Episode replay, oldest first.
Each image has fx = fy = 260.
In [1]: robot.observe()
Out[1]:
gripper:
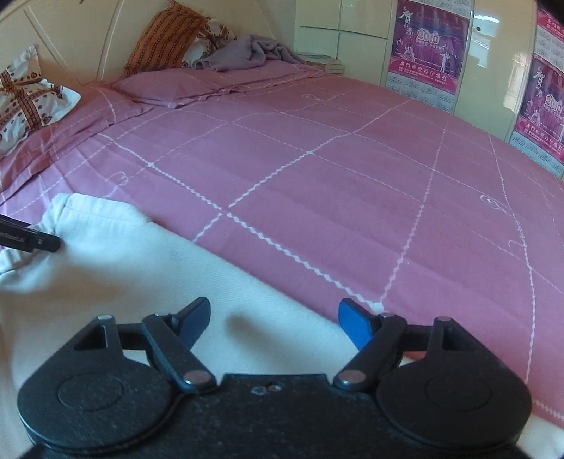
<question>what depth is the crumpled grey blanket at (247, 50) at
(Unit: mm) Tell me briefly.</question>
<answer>The crumpled grey blanket at (247, 50) sits about 749 millimeters away.</answer>
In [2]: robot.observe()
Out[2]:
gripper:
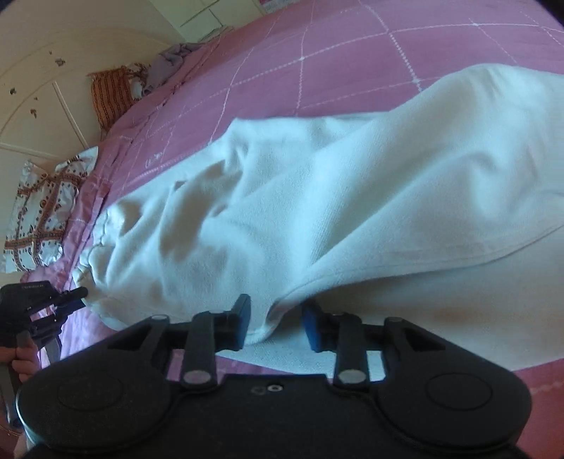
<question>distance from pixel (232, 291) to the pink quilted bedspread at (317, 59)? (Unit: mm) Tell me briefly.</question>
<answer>367 millimeters</answer>
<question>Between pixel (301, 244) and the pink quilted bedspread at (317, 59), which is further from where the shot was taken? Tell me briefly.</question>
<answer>The pink quilted bedspread at (317, 59).</answer>
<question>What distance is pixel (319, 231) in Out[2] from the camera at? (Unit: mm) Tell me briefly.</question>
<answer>Pixel (319, 231) in Out[2] sits about 158 millimeters away.</answer>
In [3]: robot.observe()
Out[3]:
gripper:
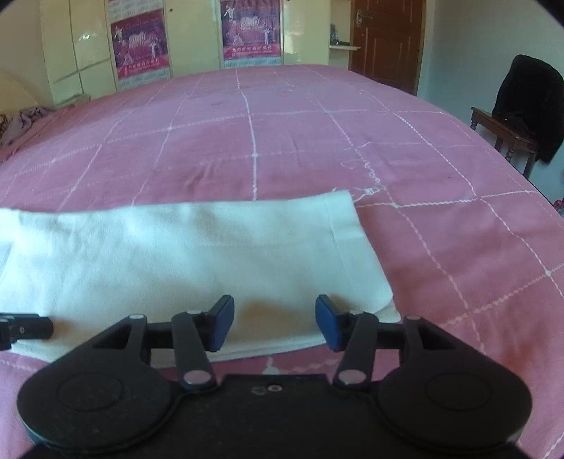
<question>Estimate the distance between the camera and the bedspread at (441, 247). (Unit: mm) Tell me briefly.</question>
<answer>213 millimeters.</answer>
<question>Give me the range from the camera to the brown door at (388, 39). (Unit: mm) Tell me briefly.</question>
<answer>Roughly 1763 millimeters from the viewpoint.</answer>
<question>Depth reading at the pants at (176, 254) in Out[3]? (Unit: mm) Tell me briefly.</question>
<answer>Roughly 205 millimeters from the viewpoint.</answer>
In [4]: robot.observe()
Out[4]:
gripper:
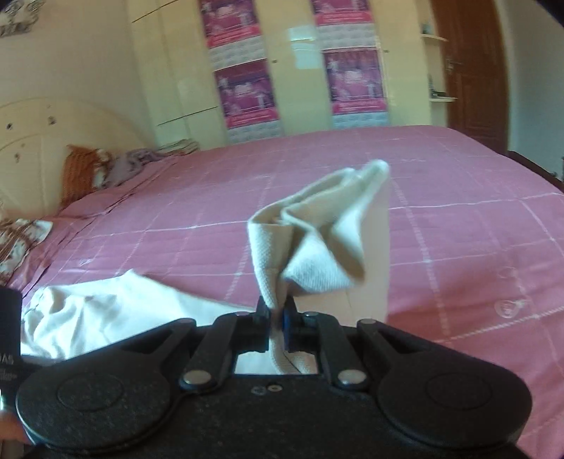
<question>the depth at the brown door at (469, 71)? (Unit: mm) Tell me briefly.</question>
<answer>1509 millimeters.</answer>
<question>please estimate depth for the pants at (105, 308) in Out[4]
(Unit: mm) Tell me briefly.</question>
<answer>It's roughly 372 millimeters from the lens.</answer>
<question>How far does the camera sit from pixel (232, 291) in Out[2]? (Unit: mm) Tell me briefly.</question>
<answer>It's about 177 millimeters away.</answer>
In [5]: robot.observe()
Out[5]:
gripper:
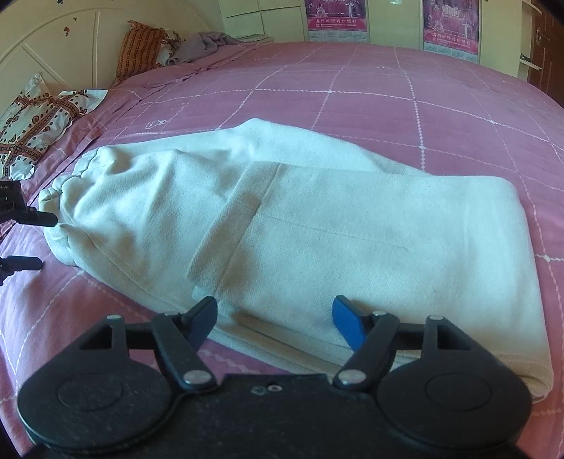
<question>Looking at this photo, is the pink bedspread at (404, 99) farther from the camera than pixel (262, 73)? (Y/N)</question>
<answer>N</answer>
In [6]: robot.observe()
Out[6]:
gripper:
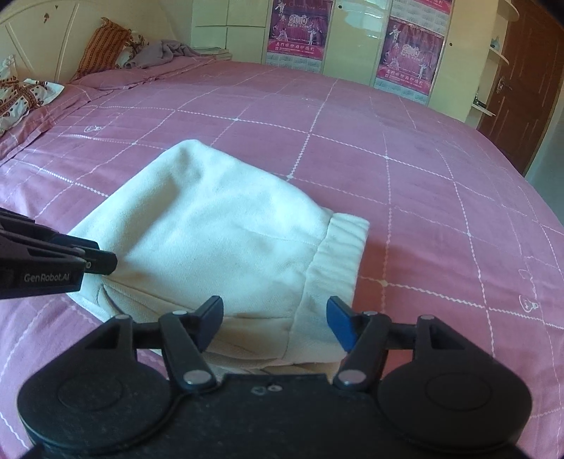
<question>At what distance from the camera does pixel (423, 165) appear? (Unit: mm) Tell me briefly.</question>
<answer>Approximately 468 millimeters.</answer>
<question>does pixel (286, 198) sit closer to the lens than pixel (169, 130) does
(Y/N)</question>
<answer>Y</answer>
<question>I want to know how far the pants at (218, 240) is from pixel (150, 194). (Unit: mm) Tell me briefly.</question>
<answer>Around 110 millimeters.</answer>
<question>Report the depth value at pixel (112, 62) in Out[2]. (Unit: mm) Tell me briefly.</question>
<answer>878 millimeters from the camera.</answer>
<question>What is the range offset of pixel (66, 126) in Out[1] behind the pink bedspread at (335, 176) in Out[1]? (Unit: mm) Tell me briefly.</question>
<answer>Pixel (66, 126) in Out[1] sits 112 millimeters further back.</answer>
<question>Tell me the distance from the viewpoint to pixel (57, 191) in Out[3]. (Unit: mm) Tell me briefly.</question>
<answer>It's about 310 millimeters away.</answer>
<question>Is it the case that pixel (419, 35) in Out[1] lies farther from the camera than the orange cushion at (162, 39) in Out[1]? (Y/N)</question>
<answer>Y</answer>
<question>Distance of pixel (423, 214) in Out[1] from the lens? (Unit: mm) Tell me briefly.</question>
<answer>Roughly 234 millimeters from the viewpoint.</answer>
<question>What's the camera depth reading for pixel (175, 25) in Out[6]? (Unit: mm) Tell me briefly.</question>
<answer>I'd estimate 1206 millimeters.</answer>
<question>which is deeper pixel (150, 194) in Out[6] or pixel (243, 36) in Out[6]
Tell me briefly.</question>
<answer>Pixel (243, 36) in Out[6] sits farther back.</answer>
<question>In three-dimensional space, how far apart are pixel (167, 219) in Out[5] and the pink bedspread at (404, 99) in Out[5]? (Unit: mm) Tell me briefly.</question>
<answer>It's about 429 millimeters.</answer>
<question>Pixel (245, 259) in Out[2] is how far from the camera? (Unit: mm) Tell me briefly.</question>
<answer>Estimated at 184 millimeters.</answer>
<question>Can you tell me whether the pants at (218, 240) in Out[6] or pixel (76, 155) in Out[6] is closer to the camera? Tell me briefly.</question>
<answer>The pants at (218, 240) in Out[6] is nearer the lens.</answer>
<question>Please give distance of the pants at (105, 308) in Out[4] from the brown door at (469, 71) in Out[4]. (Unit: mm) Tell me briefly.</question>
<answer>I get 2840 millimeters.</answer>
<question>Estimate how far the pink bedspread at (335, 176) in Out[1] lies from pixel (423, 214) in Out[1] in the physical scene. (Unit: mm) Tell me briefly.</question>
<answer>Looks like 101 millimeters.</answer>
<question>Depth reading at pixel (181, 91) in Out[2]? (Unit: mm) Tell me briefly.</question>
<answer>Approximately 636 millimeters.</answer>
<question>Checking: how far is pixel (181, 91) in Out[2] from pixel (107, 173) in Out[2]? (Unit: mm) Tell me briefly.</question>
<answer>~317 millimeters</answer>
